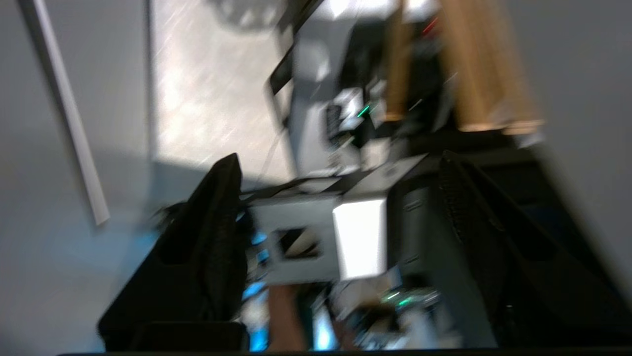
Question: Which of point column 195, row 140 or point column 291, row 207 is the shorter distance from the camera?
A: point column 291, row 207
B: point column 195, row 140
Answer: A

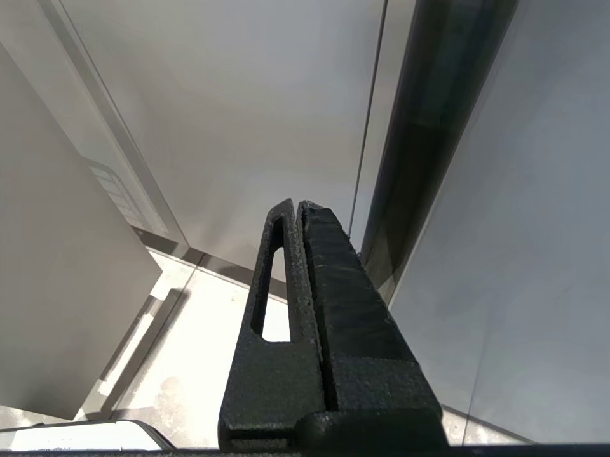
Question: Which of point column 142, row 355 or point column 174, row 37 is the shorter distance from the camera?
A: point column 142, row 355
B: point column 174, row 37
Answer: B

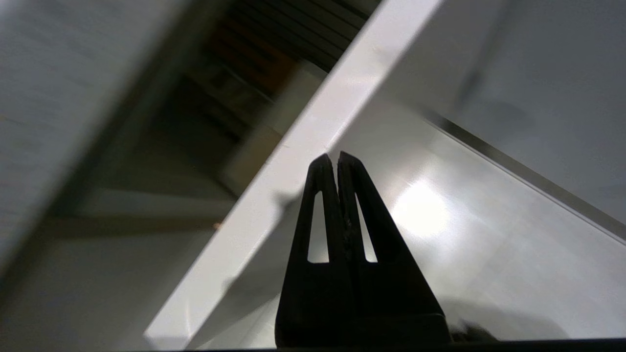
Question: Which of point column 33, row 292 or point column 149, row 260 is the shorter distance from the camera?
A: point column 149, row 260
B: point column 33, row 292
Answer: B

